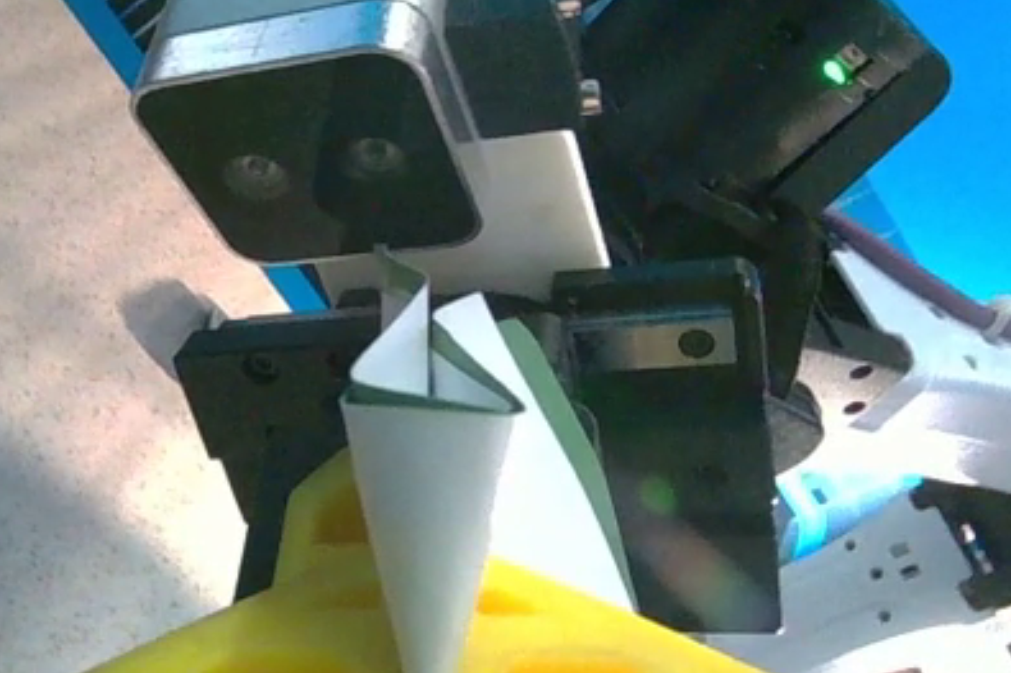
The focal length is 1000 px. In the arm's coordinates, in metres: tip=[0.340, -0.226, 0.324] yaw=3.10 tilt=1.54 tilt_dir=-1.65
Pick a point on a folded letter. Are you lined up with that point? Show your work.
Folded letter: pixel (451, 482)
Going straight down, the gripper lands: below the image
Error right in the image ≈ -0.023 m
Error up in the image ≈ -0.015 m, after correcting for the viewing angle (in raw pixels, the point is above the landing spot)
Image right, in the arm's axes = (cos(yaw), sin(yaw)) = (cos(3.10), sin(3.10)) = (-0.999, 0.042)
Image up, in the arm's axes = (-sin(yaw), cos(yaw)) = (-0.042, -0.999)
Move = error right · image right + error up · image up = -0.023 · (-0.999, 0.042) + (-0.015) · (-0.042, -0.999) = (0.024, 0.014) m
Goal = tip + move = (0.340, -0.226) + (0.024, 0.014) = (0.364, -0.212) m
Distance to move = √(0.024² + 0.014²) = 0.028 m
Lined up (within 0.02 m)? 0.028 ≥ 0.02, so no
